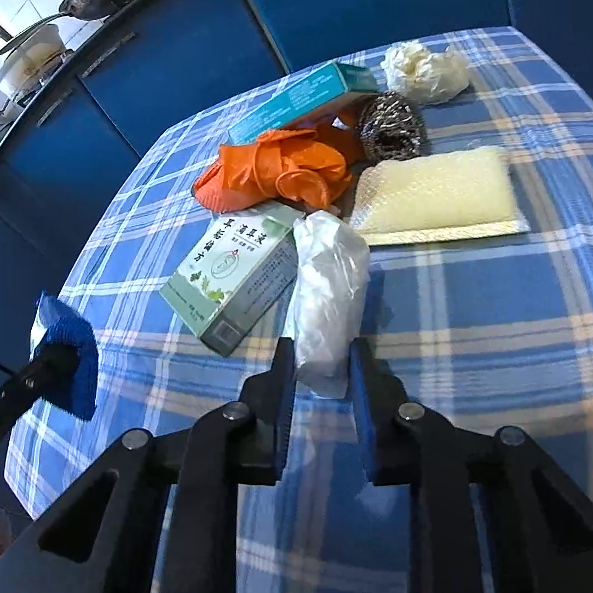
the green carton near (241, 264) physical width: 8.3 cm
length of the plastic bag near (323, 318): 7.2 cm
direct distance the teal box near (333, 86)–the green carton near (241, 264): 10.4 cm
grip width for the plastic bag near (323, 318): 2.8 cm
